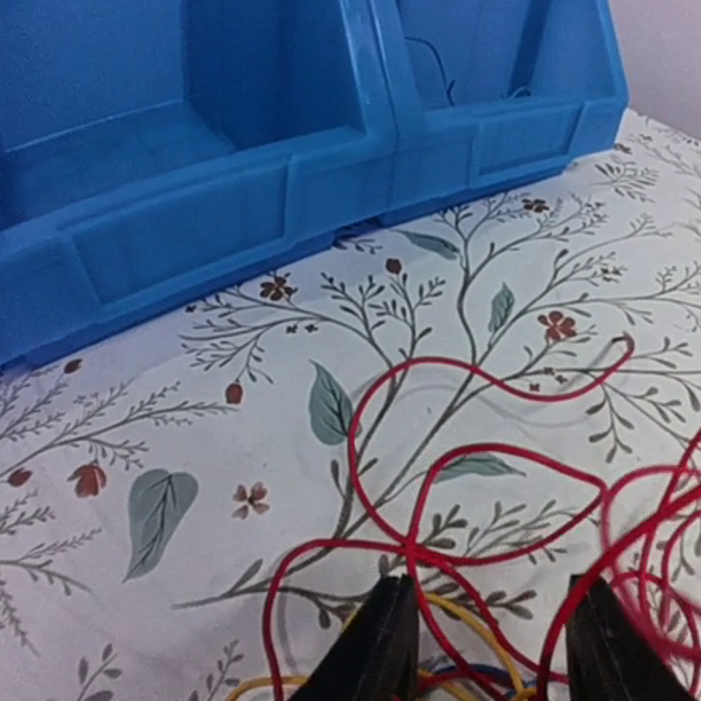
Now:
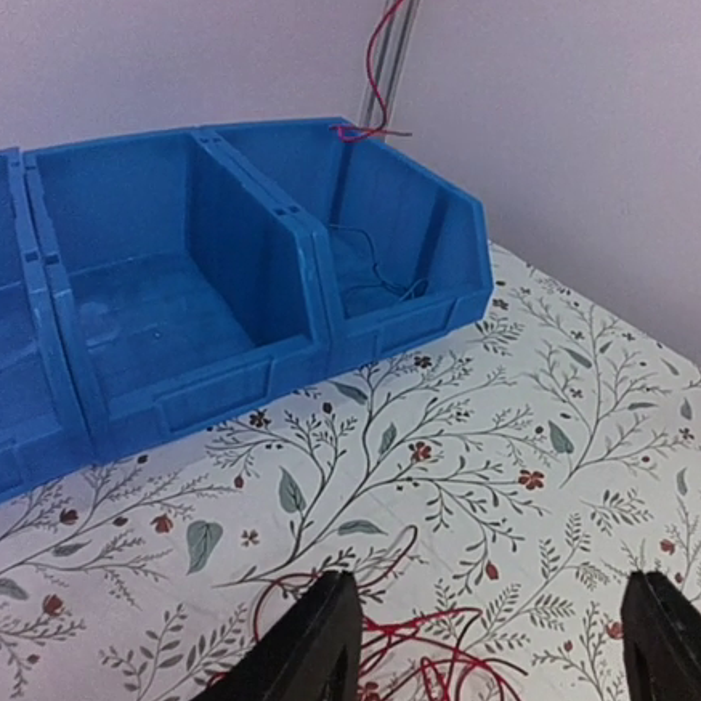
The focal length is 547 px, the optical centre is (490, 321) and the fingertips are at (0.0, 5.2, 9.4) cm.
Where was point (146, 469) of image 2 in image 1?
[76, 382]
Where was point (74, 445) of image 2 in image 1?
out of view
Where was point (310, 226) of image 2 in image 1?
out of view
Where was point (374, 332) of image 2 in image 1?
[469, 130]
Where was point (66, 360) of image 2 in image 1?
out of view
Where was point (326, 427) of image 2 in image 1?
[393, 294]
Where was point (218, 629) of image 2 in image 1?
[185, 700]
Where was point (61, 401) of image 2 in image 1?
out of view
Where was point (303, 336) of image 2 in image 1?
[349, 127]
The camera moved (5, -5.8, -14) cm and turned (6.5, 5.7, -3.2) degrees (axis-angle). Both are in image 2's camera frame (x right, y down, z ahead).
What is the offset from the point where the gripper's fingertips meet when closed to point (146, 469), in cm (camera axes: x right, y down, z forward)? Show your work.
Same point in image 1: (76, 382)
Lens distortion: large, but it has little effect on this depth
Corrected for the turn = (76, 382) rotated by (-6.5, -5.7, 3.2) degrees = (-31, 427)
Disparity in x = -31 − 146 = -177 px
Pixels from centre = -31 − 490 = -521 px
Depth = (focal length × move right − pixels from centre × move ahead) ÷ disparity = (547 × 5 − (-521) × (-14)) ÷ (-177) = (2735 − 7294) ÷ (-177) = -4559 ÷ (-177) = 25.8 cm
Right of the camera ≈ -19.3 cm
Down from the camera ≈ 8.2 cm
From the fingertips = (right, down, depth) − fingertips = (-19.3, 8.2, 25.8) − (0.0, 5.2, 9.4) = (-19.3, 3.0, 16.4) cm
Is that point where the fingertips would close? no
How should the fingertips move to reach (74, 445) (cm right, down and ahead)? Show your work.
Same point in image 1: out of view, so can't triangulate
Depth ≈ 21.1 cm
Right of the camera ≈ -20.5 cm
Down from the camera ≈ 6.1 cm
From the fingertips = (right, down, depth) − fingertips = (-20.5, 6.1, 21.1) − (0.0, 5.2, 9.4) = (-20.5, 0.9, 11.7) cm
Is that point where the fingertips would close? no
